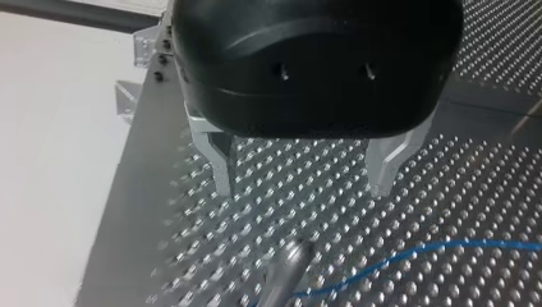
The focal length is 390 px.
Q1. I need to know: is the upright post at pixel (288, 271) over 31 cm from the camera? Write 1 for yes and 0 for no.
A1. 0

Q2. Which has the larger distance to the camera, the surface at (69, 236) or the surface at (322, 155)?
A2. surface at (322, 155)

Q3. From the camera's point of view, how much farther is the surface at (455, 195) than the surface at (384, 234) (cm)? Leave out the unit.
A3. 5.3

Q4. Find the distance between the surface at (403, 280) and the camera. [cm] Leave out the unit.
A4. 32.5

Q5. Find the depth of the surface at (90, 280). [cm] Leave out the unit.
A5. 27.0

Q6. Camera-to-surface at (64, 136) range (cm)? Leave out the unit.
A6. 35.5

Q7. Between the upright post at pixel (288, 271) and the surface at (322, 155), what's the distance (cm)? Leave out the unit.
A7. 26.0

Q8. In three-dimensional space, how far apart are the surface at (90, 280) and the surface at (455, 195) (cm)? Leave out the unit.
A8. 34.6

